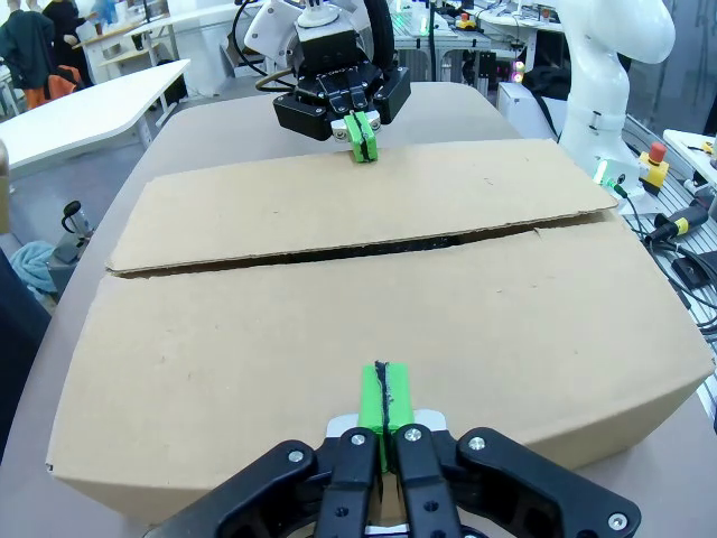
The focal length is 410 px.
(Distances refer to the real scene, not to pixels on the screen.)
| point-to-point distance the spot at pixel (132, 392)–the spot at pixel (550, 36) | 97 inches |
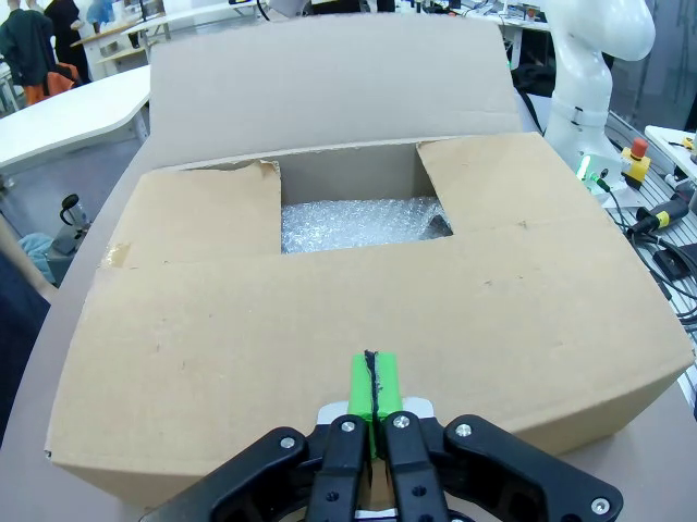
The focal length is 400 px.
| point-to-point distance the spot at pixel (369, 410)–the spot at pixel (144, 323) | 6 inches |
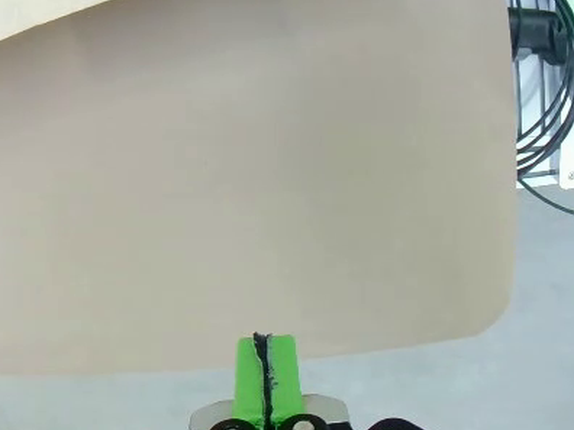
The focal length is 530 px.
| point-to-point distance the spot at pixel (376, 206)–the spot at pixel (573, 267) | 40 inches |
